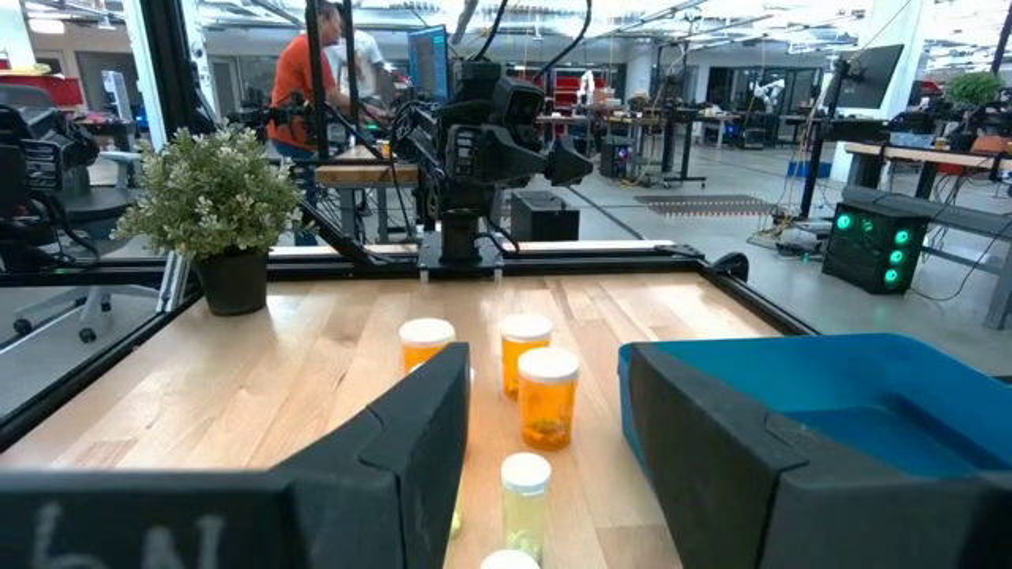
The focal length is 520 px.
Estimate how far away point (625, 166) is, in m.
4.84
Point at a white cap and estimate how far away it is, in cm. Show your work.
Pixel: (549, 364)
Opposite edges: (519, 365), (577, 365)
Apparent span = 577 - 519 = 58 px
Real span ~ 4.3 cm
Distance = focal length * real span / apparent span = 520 * 4.3 / 58 = 38.6 cm
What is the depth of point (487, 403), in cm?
45.1
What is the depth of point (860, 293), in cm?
264.5
